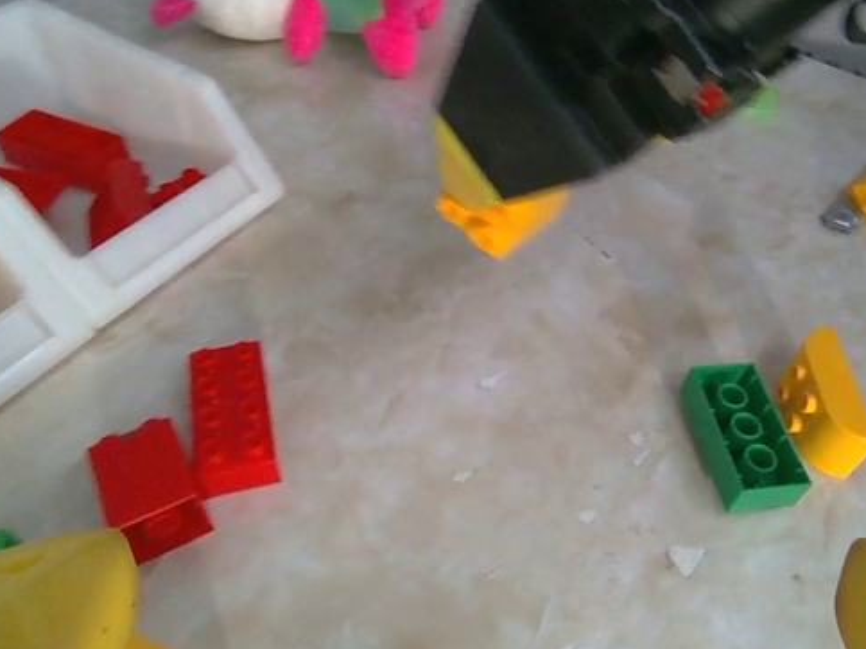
(1) quick one: in the image, would the red lego at (147,492) go down or up to get to the small red studded plastic brick at (45,142)?
(A) up
(B) down
Solution: (A) up
(2) Depth from the camera, the red lego at (147,492) as reference: is the small red studded plastic brick at (45,142) closer or farther?
(A) farther
(B) closer
Solution: (A) farther
(3) To put the yellow lego at (834,432) where the red lego at (147,492) is, should it go right or left in the photo?
(A) left
(B) right
Solution: (A) left
